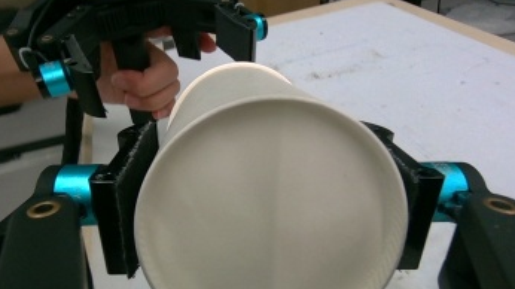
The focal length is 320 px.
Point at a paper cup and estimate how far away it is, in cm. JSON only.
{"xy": [273, 213], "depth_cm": 7.4}
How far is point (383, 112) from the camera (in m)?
0.336
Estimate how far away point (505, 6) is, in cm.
200.0
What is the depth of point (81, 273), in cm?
5.4
